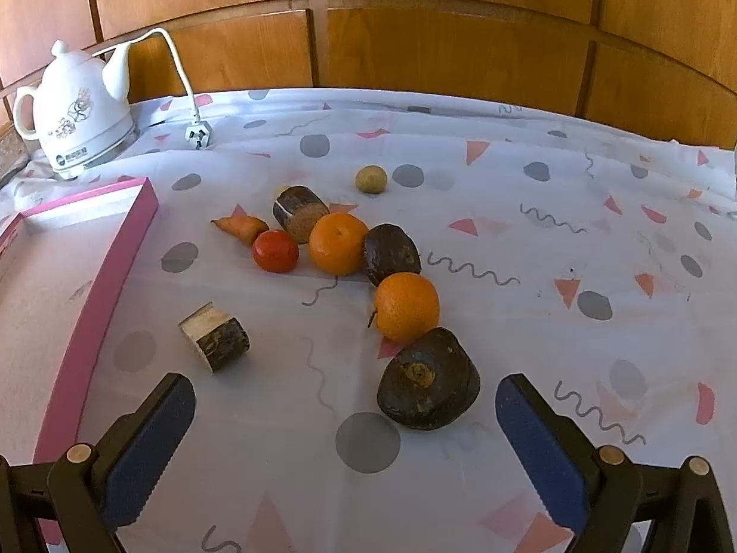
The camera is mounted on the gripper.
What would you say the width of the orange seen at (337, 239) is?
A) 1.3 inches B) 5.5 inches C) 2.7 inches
A

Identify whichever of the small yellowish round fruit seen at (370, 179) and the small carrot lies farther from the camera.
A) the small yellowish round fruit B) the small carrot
A

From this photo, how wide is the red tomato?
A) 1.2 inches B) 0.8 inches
A

